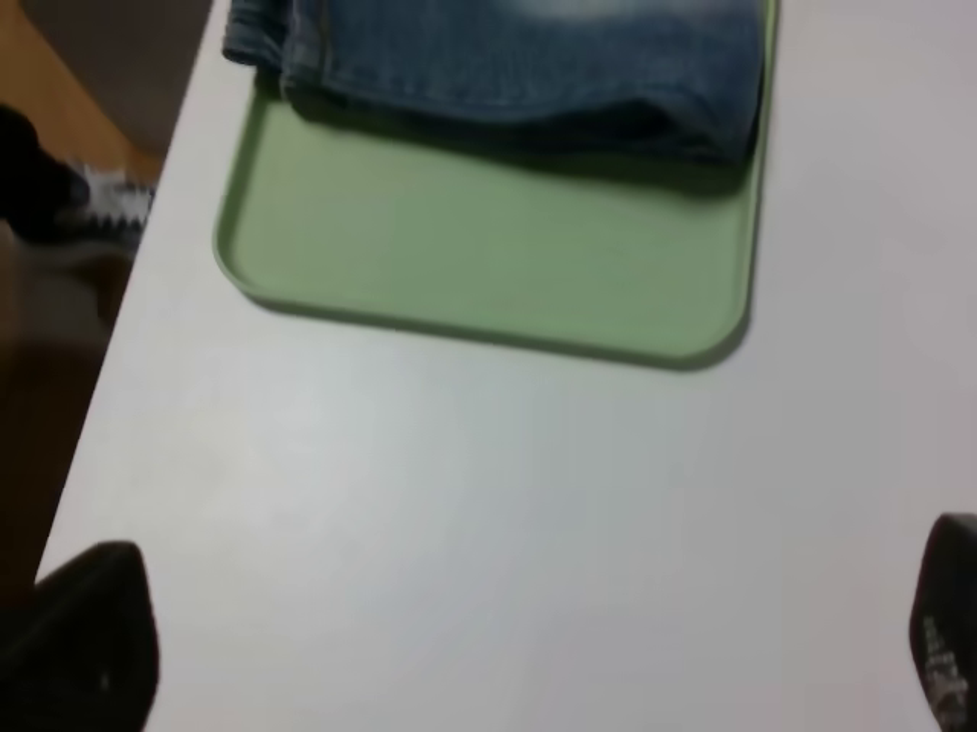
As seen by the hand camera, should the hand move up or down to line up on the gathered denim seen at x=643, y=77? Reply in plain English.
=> The gripper, to aim squarely at the gathered denim seen at x=643, y=77, must move in the image up.
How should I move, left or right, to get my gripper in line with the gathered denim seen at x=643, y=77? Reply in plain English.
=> With respect to the fingers, the gathered denim seen at x=643, y=77 is located on the right.
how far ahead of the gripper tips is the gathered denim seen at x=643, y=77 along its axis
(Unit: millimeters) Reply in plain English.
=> Along where the gripper points, the separation between its tips and the gathered denim seen at x=643, y=77 is 340 millimeters.
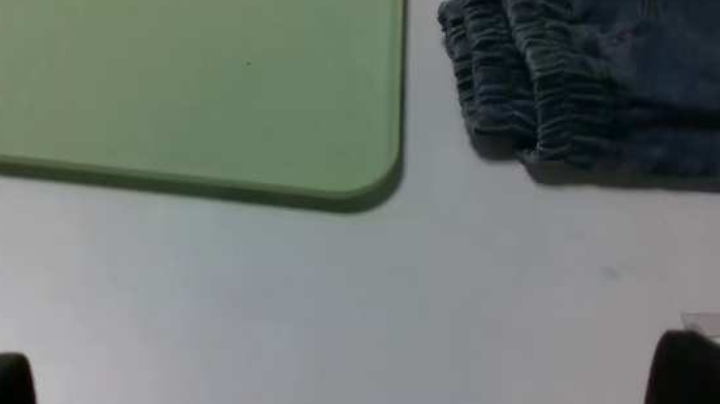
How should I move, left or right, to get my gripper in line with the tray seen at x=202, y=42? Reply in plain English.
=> With respect to the fingers, the tray seen at x=202, y=42 is located on the left.
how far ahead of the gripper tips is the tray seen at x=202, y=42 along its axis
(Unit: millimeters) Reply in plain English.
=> Along where the gripper points, the separation between its tips and the tray seen at x=202, y=42 is 334 millimeters.
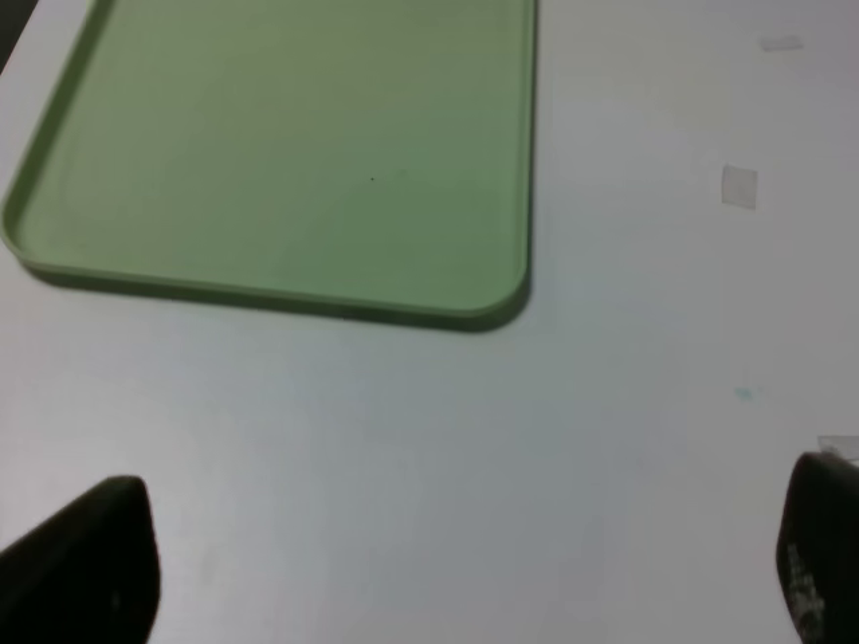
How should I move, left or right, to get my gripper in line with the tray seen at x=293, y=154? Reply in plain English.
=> With respect to the fingers, the tray seen at x=293, y=154 is located on the left.
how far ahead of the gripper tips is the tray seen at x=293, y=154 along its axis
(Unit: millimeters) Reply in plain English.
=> Along where the gripper points, the separation between its tips and the tray seen at x=293, y=154 is 332 millimeters.
